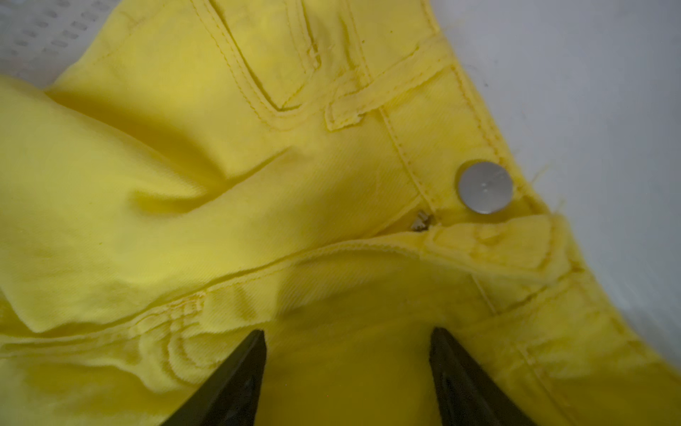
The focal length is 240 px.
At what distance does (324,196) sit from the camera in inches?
4.20

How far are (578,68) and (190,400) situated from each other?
17.0 centimetres

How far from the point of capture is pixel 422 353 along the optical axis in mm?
97

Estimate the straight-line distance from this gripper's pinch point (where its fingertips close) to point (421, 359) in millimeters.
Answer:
32

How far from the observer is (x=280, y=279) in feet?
0.350

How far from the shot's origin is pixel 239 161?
0.385 ft

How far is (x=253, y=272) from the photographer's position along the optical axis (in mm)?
110

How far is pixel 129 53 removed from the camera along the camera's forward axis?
137mm

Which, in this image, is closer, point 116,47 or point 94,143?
point 94,143

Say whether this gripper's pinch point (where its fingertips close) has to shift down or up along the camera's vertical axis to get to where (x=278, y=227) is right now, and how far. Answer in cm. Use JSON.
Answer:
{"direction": "up", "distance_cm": 4.3}

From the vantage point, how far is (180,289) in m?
0.119

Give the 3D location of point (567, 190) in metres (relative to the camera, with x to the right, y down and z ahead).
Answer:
(0.086, -0.007, 0.092)

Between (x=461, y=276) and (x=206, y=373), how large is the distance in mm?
121

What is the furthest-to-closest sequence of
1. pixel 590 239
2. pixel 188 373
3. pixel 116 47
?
pixel 116 47 > pixel 188 373 > pixel 590 239

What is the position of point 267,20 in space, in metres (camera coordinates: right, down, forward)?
(-0.038, -0.087, 0.118)

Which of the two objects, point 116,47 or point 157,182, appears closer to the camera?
point 157,182

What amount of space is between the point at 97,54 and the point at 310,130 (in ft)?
0.474

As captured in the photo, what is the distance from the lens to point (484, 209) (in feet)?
0.311

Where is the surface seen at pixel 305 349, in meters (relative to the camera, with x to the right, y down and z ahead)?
(-0.017, 0.057, 0.104)

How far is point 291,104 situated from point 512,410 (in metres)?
0.129

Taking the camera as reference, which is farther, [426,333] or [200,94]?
[200,94]

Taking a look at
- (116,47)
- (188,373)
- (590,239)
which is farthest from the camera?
(116,47)

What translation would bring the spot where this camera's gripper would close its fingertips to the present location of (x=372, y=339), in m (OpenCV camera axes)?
(0.011, 0.000, 0.005)

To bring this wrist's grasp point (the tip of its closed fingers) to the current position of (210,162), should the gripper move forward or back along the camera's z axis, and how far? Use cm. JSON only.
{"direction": "forward", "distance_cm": 2.6}

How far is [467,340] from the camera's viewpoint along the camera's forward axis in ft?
0.306

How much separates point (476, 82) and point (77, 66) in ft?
0.734

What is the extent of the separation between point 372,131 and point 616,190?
0.093m
